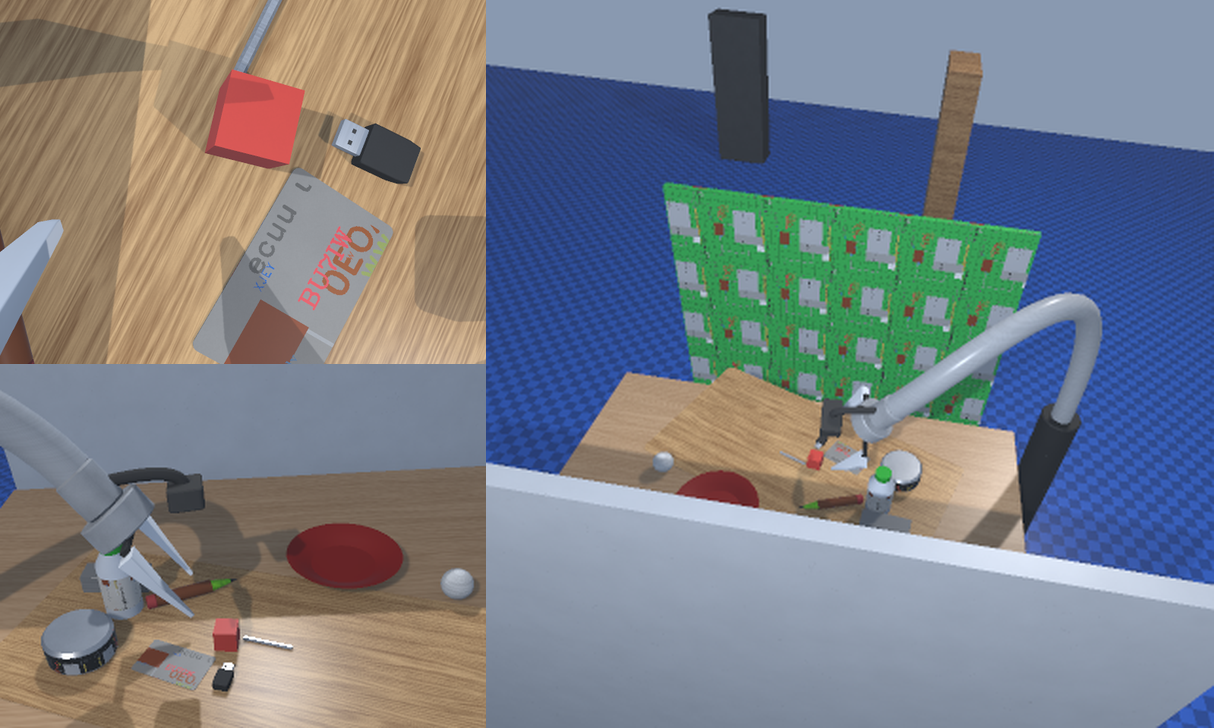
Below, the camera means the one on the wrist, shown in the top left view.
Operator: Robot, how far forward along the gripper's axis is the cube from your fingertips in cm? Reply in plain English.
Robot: 6.0 cm ahead.
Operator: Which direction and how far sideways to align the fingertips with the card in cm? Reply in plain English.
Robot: Roughly 1.0 cm to the right.
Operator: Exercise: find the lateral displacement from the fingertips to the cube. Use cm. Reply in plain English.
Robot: 0.8 cm to the left or so.
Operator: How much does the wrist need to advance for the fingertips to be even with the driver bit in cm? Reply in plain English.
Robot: 10.2 cm in the pointing direction.
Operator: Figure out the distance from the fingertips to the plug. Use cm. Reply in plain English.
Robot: I'd put it at 9.5 cm.
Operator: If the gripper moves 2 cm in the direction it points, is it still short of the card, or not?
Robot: Yes
